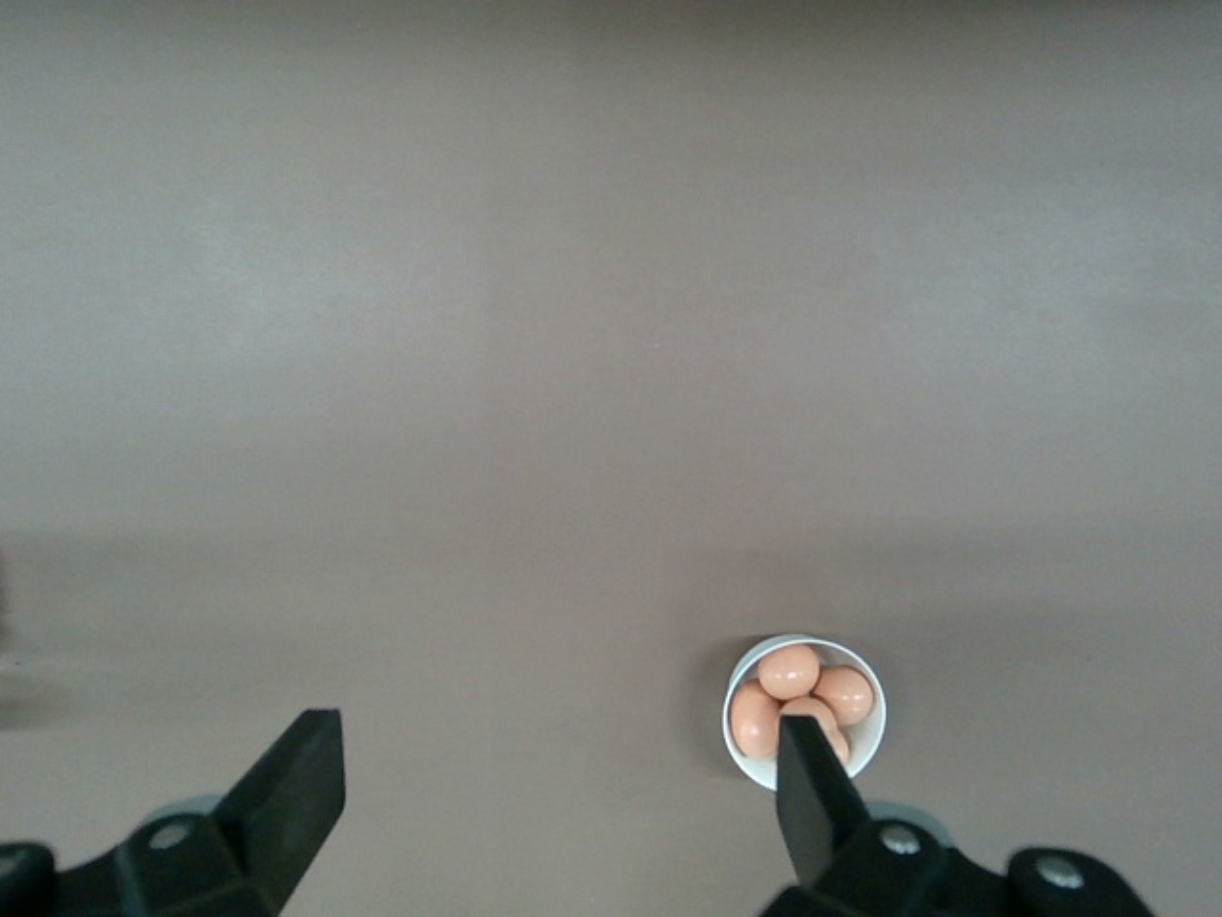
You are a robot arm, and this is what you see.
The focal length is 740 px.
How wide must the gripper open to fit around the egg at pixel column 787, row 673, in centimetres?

Roughly 4.3 centimetres.

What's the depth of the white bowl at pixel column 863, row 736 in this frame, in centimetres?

Roughly 52.8 centimetres.

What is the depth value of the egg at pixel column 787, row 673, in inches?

Roughly 20.3 inches.

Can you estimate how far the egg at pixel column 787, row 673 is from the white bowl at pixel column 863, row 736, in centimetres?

Roughly 7.7 centimetres.

